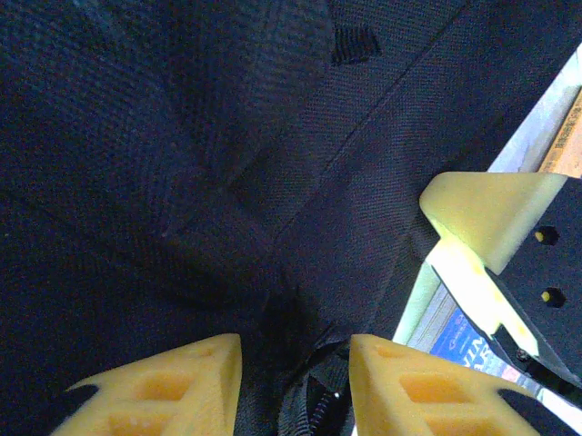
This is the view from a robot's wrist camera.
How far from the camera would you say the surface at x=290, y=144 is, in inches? ~3.8 in
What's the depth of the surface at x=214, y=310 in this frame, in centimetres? ~9.9 cm
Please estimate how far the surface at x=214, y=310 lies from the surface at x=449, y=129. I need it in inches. ~4.1 in
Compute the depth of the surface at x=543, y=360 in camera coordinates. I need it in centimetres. ~10.4 cm
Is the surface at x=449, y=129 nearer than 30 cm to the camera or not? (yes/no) yes
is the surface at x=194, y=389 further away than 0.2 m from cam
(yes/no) no
